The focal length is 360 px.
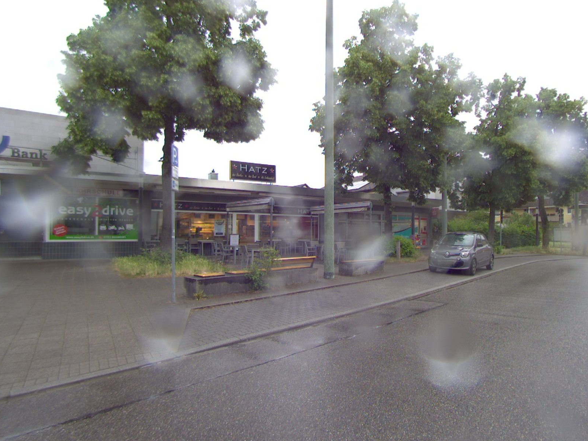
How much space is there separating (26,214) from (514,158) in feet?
88.5

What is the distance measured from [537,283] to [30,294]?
43.0ft

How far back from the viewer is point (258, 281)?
9065 millimetres

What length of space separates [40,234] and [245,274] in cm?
1420

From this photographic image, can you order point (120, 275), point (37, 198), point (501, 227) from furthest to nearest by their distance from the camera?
1. point (501, 227)
2. point (37, 198)
3. point (120, 275)

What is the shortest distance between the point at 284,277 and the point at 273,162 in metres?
12.5

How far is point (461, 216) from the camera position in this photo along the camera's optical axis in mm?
33555

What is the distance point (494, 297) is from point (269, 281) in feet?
18.0

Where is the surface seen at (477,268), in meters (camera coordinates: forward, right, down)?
(14.36, 7.39, 1.86)

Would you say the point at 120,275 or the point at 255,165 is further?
the point at 255,165

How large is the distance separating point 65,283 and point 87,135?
14.7ft

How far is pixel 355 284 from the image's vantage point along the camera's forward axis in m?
10.2

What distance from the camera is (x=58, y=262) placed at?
1493cm

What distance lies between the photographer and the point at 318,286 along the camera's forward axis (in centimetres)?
960

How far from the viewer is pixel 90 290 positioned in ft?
28.4

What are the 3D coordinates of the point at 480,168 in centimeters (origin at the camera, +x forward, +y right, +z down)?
(2383, 1243, -330)

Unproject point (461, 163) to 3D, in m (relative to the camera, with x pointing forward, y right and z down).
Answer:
(25.96, 12.14, -3.98)

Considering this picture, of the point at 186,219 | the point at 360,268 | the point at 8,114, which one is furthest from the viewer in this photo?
the point at 186,219

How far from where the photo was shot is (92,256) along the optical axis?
1707cm

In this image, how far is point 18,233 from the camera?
17.6m

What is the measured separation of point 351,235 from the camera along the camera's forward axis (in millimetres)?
25889

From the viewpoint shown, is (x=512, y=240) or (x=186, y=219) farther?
(x=512, y=240)

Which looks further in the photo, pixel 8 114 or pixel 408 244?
pixel 408 244
